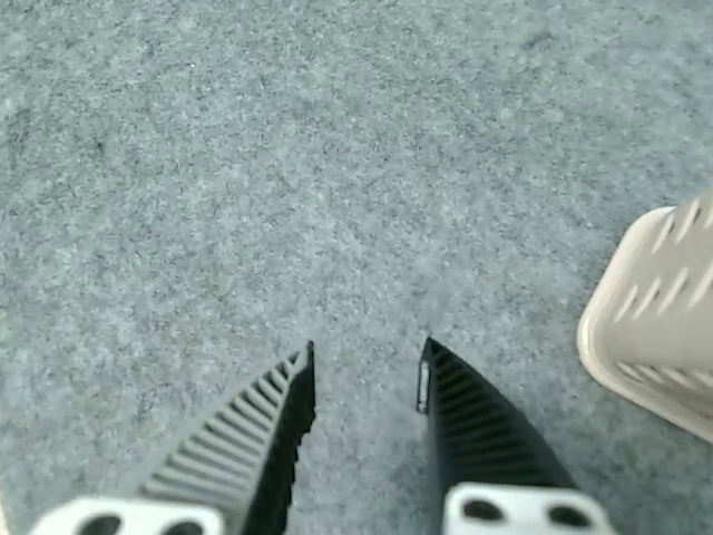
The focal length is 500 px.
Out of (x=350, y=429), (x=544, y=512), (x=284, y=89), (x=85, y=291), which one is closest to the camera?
(x=544, y=512)

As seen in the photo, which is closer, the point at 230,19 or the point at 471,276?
the point at 471,276

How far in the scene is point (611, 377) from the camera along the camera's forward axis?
178mm

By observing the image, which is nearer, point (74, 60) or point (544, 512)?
point (544, 512)

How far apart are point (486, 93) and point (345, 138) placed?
6.8 centimetres

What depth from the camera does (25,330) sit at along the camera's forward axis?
19.8 centimetres

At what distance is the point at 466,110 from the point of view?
22.6 cm

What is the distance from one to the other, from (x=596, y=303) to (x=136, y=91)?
221 mm

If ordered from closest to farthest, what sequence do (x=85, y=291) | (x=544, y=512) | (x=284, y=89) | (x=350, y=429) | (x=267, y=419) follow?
(x=544, y=512) < (x=267, y=419) < (x=350, y=429) < (x=85, y=291) < (x=284, y=89)

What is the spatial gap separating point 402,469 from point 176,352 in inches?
3.69

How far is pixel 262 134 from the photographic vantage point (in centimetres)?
22.7

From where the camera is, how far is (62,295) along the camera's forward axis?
0.20m

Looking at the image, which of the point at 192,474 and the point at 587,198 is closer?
the point at 192,474

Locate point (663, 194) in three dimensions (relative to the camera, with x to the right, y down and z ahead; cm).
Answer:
(12.7, -3.0, 20.7)

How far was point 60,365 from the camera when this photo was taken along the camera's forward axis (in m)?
0.19

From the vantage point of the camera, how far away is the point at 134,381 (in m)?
0.19

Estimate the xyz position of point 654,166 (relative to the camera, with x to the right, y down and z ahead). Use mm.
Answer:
(126, -43, 212)

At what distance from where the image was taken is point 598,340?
0.590 feet

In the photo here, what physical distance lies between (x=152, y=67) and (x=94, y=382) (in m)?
0.15

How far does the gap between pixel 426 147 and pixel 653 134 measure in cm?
9.8

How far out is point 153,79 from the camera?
241 mm

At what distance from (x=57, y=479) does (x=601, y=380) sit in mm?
195

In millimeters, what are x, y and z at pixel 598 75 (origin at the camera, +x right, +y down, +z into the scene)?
(111, -88, 230)
